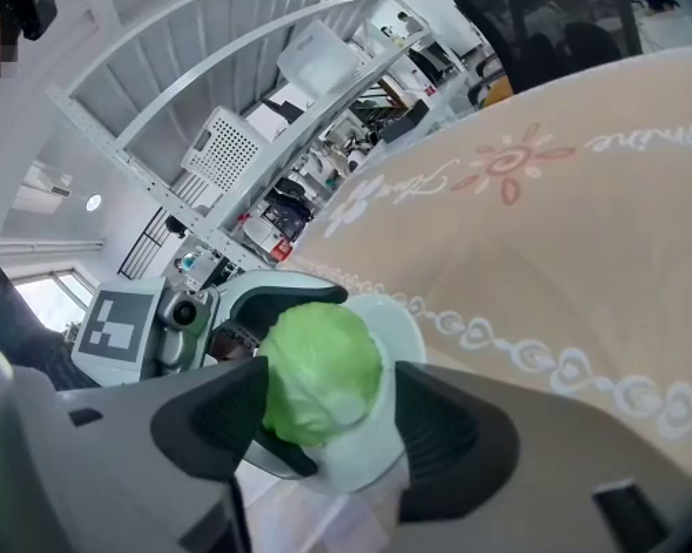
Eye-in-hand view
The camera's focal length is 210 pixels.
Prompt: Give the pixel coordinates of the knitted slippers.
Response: Not in the image.

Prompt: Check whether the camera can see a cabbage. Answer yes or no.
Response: Yes.

